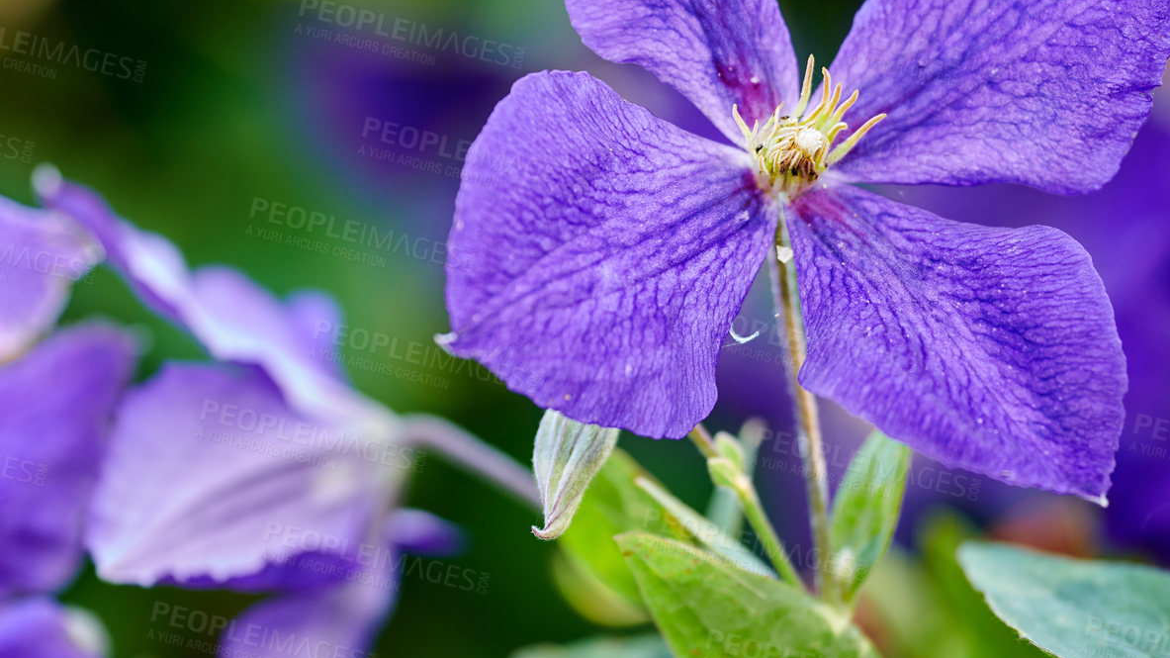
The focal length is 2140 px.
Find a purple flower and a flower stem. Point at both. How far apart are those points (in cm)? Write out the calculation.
Purple flower: at (787, 168), depth ~ 29.3 cm
Flower stem: at (802, 408), depth ~ 28.7 cm
Difference in the image plane ~ 3.3 cm
Depth difference = 29.3 - 28.7 = 0.6 cm
Distance = sqrt(difference in the image plane**2 + depth difference**2) = sqrt(3.3**2 + 0.6**2) = 3.4 cm
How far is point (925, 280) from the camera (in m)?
0.279
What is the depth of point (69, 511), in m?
0.358
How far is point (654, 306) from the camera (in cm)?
26.6
